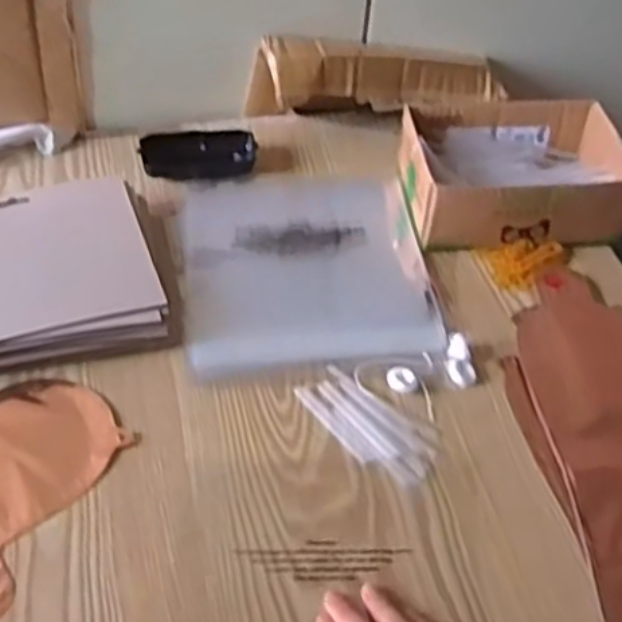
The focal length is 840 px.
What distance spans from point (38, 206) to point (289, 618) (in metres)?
0.408

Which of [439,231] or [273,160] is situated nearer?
[439,231]

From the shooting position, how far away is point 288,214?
777 millimetres

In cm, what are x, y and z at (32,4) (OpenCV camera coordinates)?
(-25.4, -27.9, 74.4)

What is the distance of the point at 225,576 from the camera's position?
537mm

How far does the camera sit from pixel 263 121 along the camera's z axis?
88.1 cm

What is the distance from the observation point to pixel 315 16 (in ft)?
2.784

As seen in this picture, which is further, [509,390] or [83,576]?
[509,390]

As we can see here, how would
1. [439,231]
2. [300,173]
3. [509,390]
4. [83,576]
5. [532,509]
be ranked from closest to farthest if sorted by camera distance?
[83,576] < [532,509] < [509,390] < [439,231] < [300,173]

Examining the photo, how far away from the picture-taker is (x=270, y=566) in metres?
0.546

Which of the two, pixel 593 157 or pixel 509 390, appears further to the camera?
pixel 593 157

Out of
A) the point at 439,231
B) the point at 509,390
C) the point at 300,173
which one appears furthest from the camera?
the point at 300,173

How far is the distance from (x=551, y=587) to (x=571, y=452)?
10.8 centimetres

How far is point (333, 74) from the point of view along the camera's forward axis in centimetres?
83.2

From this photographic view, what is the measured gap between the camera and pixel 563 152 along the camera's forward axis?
2.738 ft

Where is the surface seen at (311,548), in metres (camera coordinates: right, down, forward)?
(-0.001, 0.157, 0.556)

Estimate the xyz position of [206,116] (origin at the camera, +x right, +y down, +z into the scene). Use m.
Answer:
(-0.113, -0.208, 0.889)

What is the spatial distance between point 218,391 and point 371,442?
0.121m

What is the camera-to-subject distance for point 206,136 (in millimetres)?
826

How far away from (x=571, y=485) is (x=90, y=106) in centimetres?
57.4

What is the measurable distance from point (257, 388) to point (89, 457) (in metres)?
0.136

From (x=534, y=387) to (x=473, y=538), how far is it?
0.144m

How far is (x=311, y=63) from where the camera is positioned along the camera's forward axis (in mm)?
821
